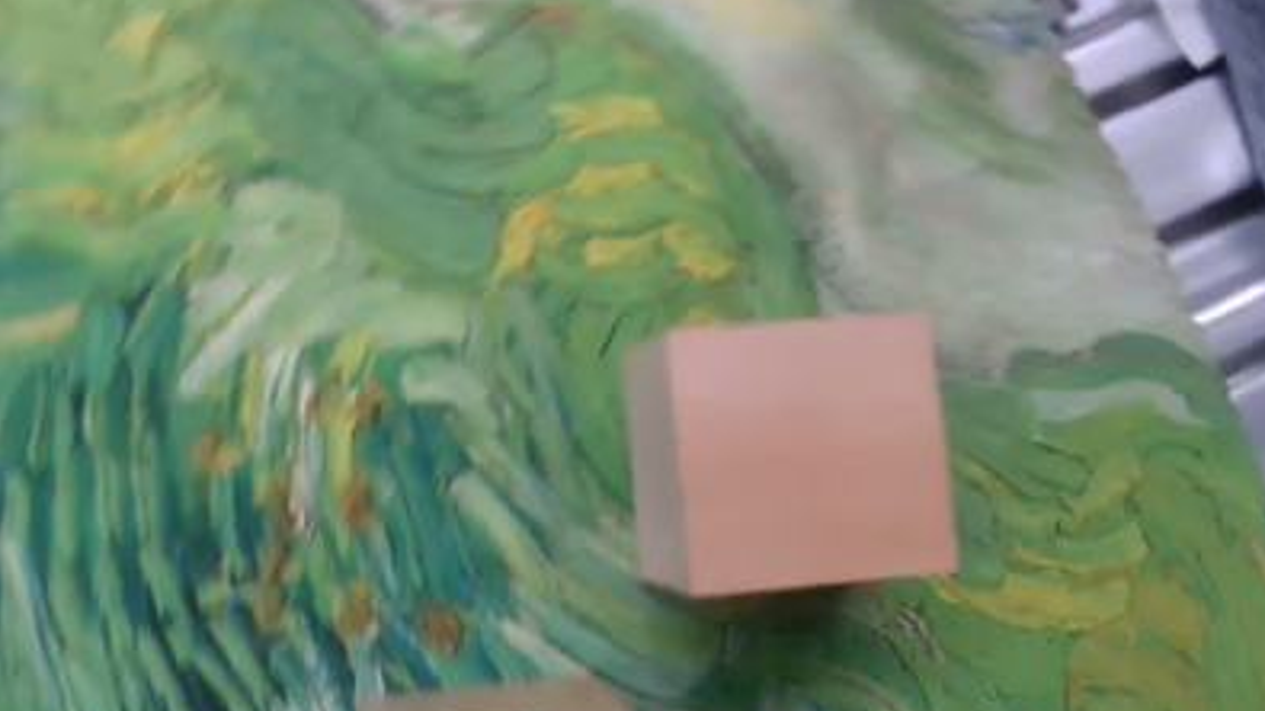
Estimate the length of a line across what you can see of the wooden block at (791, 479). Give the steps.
Real span ≈ 5.6 cm
Edge pixels: (777, 325), (801, 586)
Apparent span = √((801 − 777)² + (586 − 325)²) = 262 px
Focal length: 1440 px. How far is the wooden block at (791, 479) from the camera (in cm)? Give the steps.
Depth = focal length × real span ÷ apparent span = 1440 × 5.6 ÷ 262 = 30.8 cm
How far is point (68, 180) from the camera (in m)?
0.346
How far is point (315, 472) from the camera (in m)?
0.350
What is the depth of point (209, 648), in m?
0.342
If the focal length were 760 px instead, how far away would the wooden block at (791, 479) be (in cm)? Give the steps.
Depth = focal length × real span ÷ apparent span = 760 × 5.6 ÷ 262 = 16.2 cm
